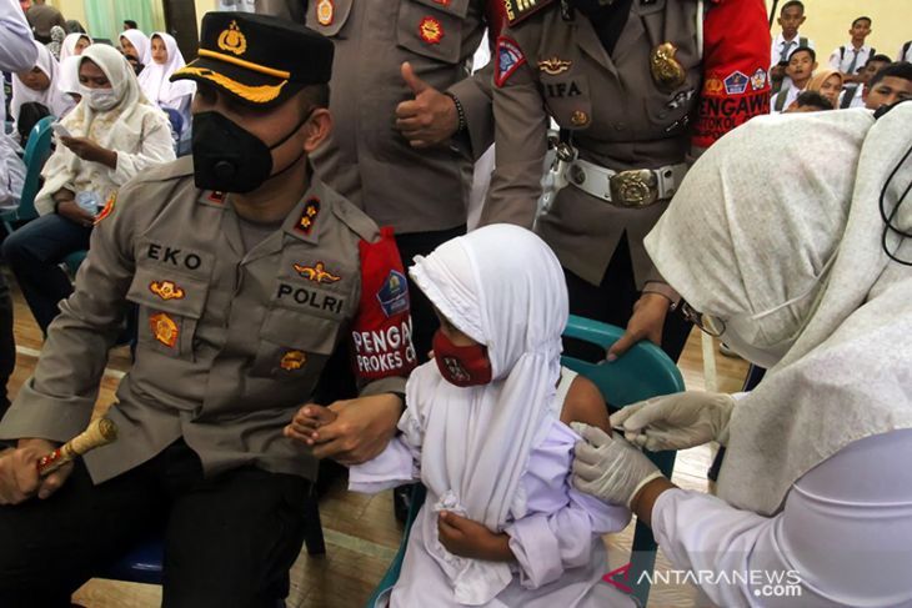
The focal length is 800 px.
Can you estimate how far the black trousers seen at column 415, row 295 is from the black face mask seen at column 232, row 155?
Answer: approx. 53 cm
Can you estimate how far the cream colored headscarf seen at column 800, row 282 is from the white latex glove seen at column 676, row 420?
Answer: approx. 35 cm
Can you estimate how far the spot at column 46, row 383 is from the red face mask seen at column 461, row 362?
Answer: approx. 65 cm
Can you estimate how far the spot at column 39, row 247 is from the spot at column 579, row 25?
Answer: approx. 172 cm
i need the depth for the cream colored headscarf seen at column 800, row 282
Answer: approx. 85 cm
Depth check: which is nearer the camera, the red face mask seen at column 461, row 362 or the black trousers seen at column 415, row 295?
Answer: the red face mask
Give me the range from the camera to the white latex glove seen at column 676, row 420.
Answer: approx. 114 cm
